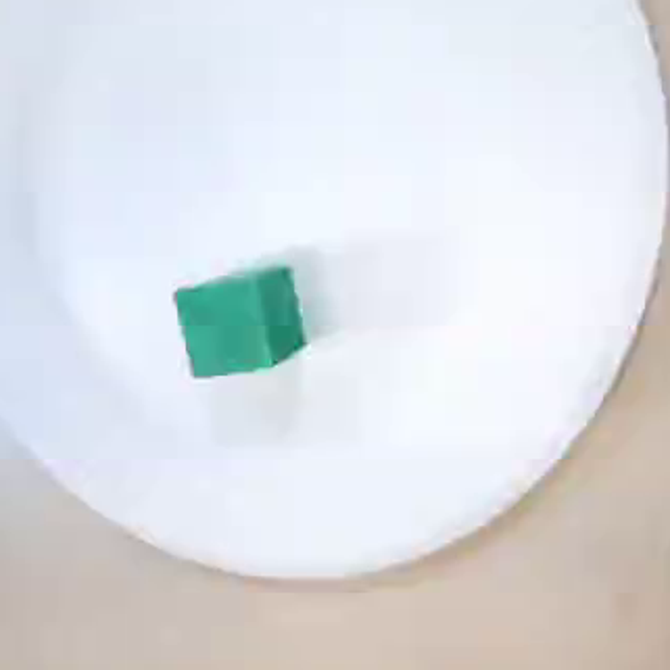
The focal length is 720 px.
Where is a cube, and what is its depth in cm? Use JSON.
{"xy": [243, 324], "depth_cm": 17.7}
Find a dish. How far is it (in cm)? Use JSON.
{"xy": [479, 142], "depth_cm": 16.1}
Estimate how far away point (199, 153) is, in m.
0.181
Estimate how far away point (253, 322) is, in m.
0.176
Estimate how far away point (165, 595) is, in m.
0.235
